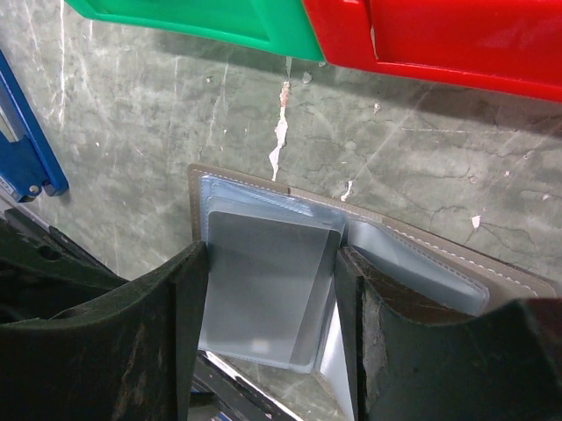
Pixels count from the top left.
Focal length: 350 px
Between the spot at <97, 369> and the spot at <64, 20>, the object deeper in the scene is the spot at <64, 20>.
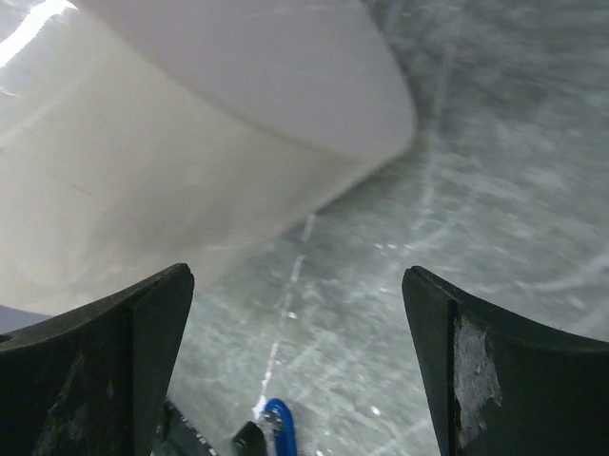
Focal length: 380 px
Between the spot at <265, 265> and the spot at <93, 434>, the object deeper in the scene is the spot at <265, 265>.
